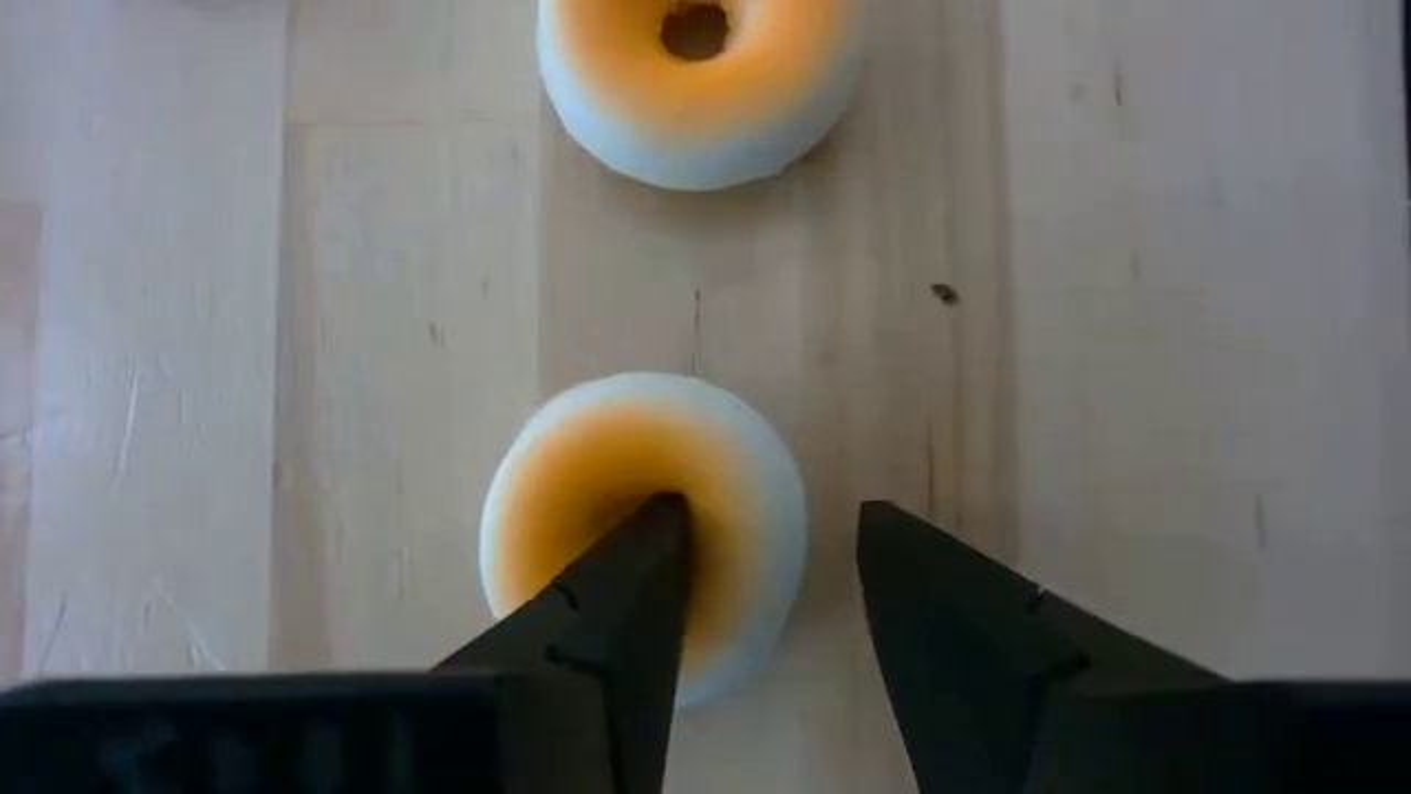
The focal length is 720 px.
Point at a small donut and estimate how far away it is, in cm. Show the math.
Pixel: (697, 124)
Edge pixels: (547, 94), (852, 94)
Span in pixels = 852 − 547 = 305 px
True span ≈ 4.6 cm
Distance = focal length × true span / span in pixels = 720 × 4.6 / 305 = 10.9 cm
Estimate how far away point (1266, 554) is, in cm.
11.8
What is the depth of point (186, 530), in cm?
11.9
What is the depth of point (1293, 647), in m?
0.118
